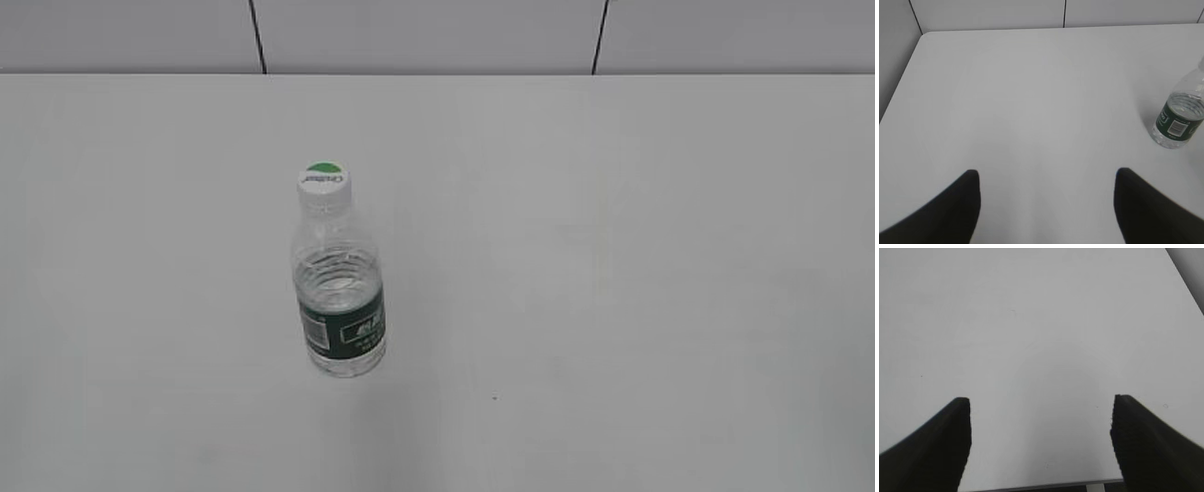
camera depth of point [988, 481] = 33.1 centimeters.
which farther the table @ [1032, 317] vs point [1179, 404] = The table @ [1032, 317].
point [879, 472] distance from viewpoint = 7.1 centimeters.
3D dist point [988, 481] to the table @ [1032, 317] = 26.0 centimeters.
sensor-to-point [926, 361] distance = 42.2 centimeters.
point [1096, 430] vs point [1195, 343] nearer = Point [1096, 430].
